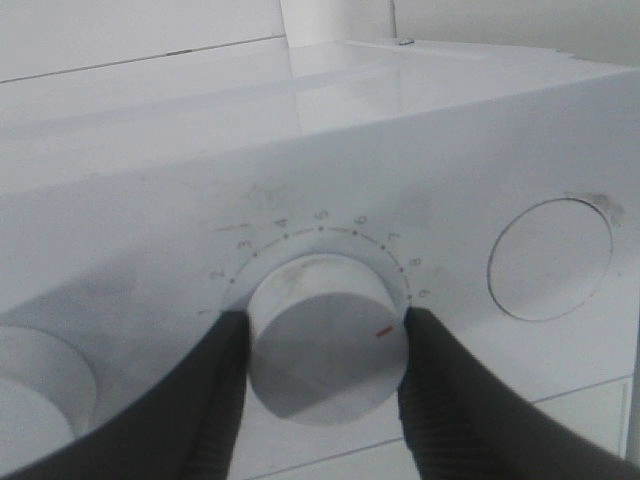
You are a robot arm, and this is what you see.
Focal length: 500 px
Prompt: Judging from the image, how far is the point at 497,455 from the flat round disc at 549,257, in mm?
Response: 89 mm.

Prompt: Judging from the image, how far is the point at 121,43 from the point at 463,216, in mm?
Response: 614 mm.

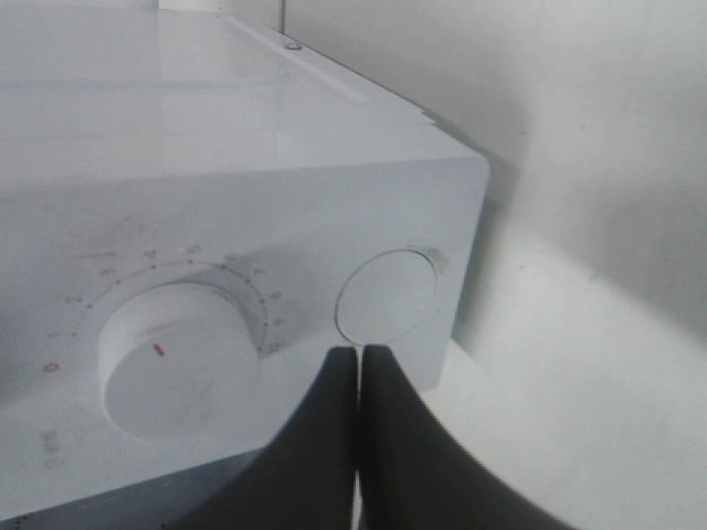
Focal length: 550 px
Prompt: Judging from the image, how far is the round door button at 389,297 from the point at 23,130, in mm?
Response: 116 mm.

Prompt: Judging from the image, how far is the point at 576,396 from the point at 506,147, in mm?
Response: 80 mm.

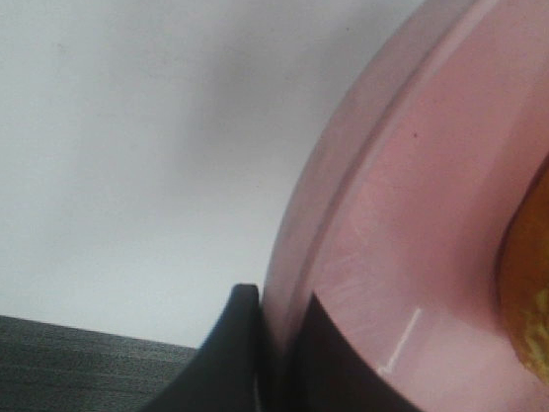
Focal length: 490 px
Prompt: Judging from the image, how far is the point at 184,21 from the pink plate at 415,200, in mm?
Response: 128 mm.

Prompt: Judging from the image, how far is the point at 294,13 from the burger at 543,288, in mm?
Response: 149 mm.

